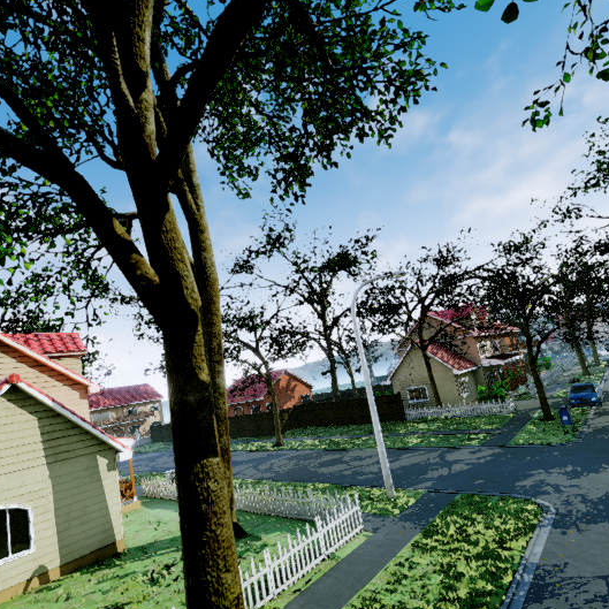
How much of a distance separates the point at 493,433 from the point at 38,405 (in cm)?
2255

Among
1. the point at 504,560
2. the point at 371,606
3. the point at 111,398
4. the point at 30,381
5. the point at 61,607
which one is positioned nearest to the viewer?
the point at 371,606

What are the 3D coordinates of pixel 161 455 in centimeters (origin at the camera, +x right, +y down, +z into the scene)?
(-1541, 1631, 3792)

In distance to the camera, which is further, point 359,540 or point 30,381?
point 30,381

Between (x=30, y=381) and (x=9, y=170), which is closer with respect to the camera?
(x=9, y=170)

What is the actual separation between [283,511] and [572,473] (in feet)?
35.3

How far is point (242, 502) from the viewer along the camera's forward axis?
15.0 m

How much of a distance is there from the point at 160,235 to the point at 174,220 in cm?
38

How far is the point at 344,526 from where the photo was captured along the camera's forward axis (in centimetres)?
1067

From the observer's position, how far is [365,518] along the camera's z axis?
12.1 m

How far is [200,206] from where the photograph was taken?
1522 cm

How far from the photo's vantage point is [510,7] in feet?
13.4

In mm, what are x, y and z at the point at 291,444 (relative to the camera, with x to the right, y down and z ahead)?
(-1111, 11708, 29706)

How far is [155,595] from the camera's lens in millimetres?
8911

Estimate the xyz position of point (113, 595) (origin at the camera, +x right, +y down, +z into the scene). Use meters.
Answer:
(-5.27, 8.04, 9.40)

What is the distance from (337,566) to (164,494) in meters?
14.6

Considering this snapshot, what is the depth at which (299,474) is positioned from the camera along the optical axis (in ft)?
65.2

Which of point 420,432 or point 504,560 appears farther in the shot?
point 420,432

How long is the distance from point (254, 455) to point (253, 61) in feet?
83.8

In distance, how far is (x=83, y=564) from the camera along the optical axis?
11.5 m

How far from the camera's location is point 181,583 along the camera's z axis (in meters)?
9.41

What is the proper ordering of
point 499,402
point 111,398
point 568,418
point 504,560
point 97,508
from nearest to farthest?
point 504,560
point 97,508
point 568,418
point 499,402
point 111,398

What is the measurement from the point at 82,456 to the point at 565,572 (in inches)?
562
